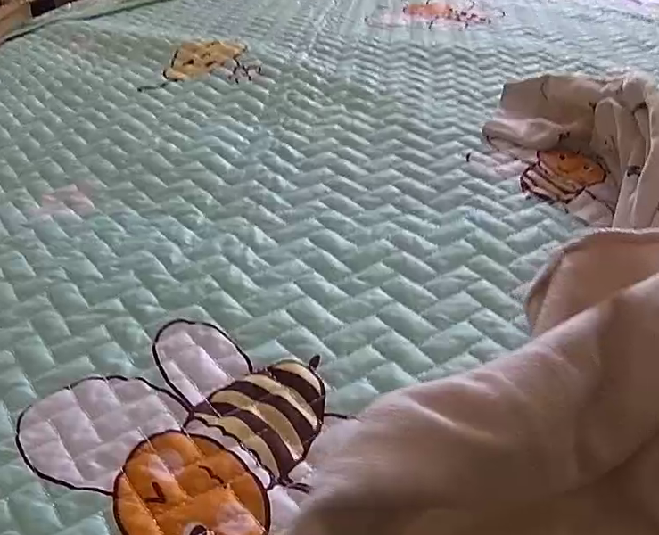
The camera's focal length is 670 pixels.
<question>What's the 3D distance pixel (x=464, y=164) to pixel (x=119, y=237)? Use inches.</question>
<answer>about 8.7in</answer>
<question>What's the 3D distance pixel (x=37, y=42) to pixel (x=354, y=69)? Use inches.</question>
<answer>about 16.7in</answer>
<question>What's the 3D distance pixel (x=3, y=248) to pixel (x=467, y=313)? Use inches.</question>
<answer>about 10.8in</answer>
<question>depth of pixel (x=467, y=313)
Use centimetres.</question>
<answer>about 31.0cm</answer>
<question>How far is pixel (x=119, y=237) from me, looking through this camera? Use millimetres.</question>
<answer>about 374mm</answer>
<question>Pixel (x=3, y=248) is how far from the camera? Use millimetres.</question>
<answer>about 376mm</answer>
